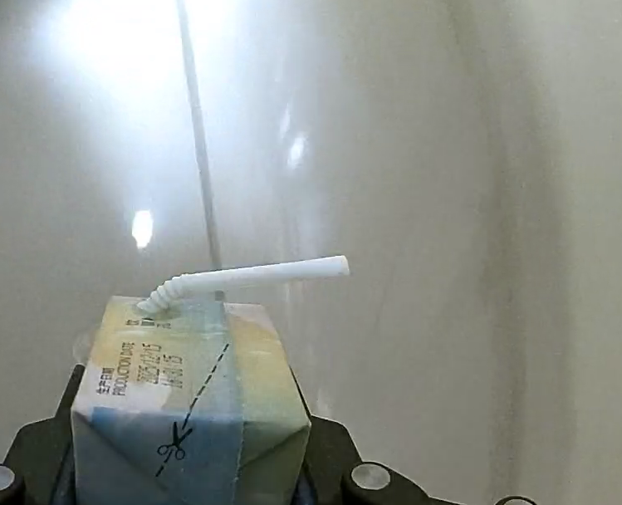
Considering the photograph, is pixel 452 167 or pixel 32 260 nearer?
pixel 32 260

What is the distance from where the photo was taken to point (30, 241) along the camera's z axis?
0.695ft

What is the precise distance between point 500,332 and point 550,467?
3.29 inches

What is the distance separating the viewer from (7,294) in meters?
0.21

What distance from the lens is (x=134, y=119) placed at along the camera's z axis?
0.723ft

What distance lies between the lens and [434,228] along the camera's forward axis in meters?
0.24

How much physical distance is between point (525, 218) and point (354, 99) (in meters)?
0.10

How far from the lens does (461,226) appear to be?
0.794ft

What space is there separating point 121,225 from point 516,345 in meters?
0.20

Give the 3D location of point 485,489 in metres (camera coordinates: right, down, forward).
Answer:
(0.099, 0.122, 0.243)

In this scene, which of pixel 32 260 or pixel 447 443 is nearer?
pixel 32 260

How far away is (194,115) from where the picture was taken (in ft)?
0.73

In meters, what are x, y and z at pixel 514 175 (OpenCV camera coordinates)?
(0.103, -0.037, 0.241)

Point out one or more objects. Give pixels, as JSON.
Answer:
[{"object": "milk carton", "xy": [174, 465]}]

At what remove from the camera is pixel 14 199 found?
0.692 ft

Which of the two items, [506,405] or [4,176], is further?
[506,405]

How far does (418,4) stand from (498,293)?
0.15 m

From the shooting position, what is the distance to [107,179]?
0.22m
